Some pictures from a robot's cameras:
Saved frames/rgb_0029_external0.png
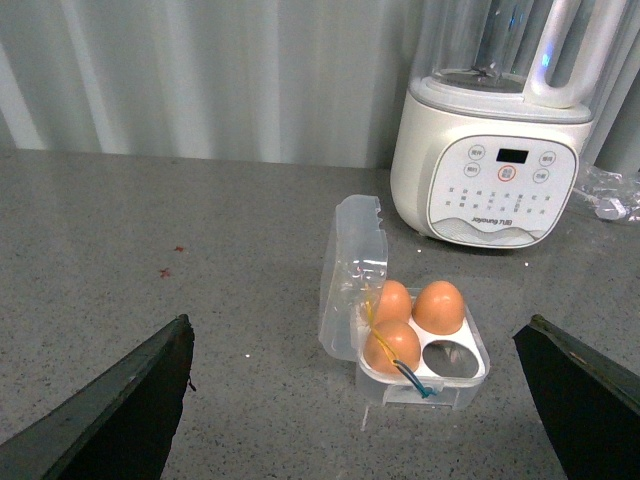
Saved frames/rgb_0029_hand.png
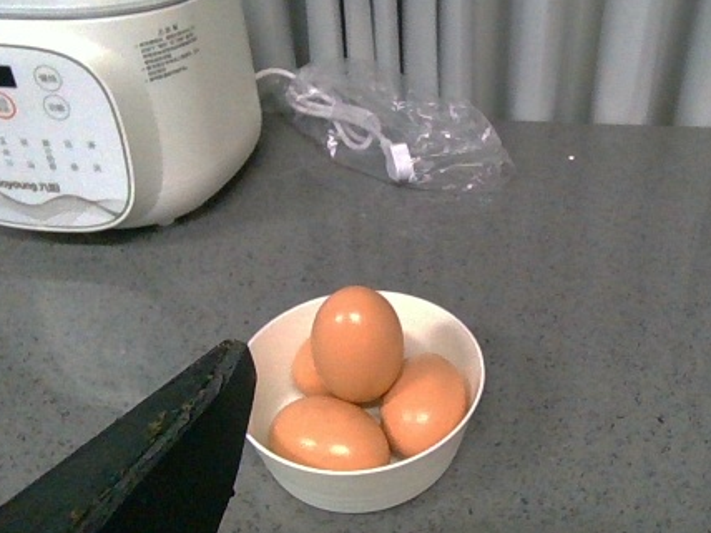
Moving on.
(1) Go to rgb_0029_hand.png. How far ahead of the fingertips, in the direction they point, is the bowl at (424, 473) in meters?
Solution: 0.115 m
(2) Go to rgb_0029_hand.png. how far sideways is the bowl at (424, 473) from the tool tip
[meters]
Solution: 0.022 m to the left
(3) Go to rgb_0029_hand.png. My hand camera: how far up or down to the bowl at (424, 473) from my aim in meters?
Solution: 0.171 m down
